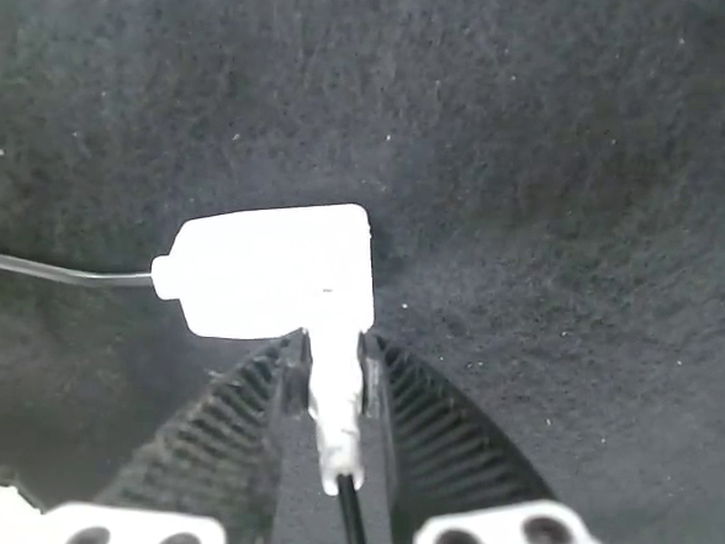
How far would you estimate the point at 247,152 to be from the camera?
13.6 cm

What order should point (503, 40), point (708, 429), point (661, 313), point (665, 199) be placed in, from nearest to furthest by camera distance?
point (503, 40)
point (665, 199)
point (661, 313)
point (708, 429)

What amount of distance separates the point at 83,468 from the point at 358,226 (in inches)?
6.13

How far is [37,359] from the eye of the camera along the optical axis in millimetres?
180

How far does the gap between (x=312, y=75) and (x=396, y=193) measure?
3.5 cm

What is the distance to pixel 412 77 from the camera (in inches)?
4.88

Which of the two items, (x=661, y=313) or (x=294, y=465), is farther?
(x=294, y=465)

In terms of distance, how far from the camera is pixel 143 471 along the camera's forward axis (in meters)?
0.09

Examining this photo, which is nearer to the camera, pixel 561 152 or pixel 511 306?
pixel 561 152

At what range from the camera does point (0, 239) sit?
0.15 meters

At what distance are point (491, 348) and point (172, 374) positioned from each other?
10.2 centimetres

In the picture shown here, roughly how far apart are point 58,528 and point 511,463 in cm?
6.6

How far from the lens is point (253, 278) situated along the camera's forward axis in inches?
5.29

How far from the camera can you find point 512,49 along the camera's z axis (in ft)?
0.39

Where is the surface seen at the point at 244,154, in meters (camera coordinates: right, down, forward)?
(-0.029, -0.028, 0.136)

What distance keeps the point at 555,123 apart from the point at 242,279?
8.2cm

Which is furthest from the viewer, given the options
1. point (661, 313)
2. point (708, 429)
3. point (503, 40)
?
point (708, 429)

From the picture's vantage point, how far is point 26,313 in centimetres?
16.8

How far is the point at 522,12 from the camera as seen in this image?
116mm

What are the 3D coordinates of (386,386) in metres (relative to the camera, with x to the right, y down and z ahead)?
(0.005, 0.023, 0.112)

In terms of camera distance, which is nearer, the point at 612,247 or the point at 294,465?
the point at 612,247

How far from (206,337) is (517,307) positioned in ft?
0.31

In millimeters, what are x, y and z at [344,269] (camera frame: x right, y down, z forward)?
(-4, -1, 131)
